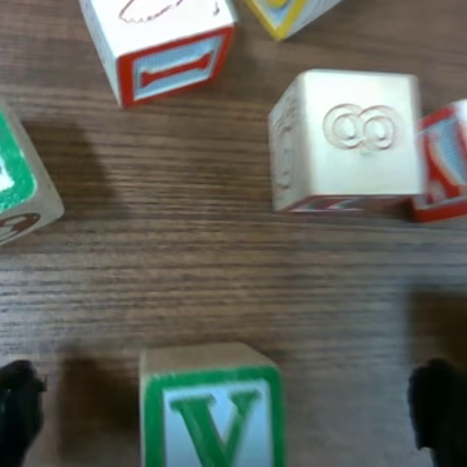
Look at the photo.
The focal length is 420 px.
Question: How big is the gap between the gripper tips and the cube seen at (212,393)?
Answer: 0.5 in

